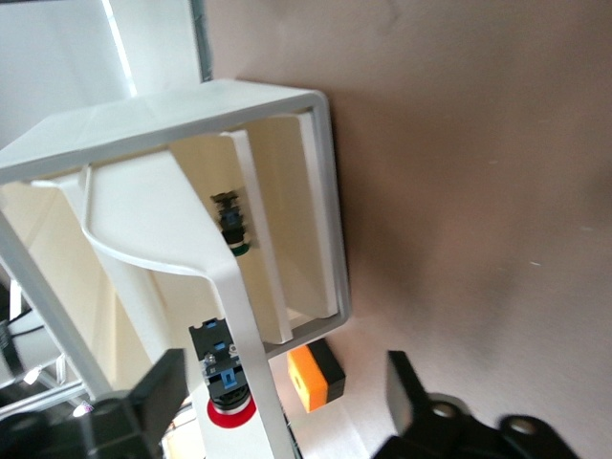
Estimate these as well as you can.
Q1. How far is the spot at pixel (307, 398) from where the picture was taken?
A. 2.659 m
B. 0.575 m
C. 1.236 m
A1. B.

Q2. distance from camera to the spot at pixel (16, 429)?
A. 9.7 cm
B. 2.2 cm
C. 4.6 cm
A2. A.

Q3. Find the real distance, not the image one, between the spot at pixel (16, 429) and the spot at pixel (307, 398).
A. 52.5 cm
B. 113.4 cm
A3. A.

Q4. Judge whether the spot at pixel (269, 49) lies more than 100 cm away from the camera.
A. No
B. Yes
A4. A.

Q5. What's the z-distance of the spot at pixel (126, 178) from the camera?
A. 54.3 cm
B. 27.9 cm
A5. B.

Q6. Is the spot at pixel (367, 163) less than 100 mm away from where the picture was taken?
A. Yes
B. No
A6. B.

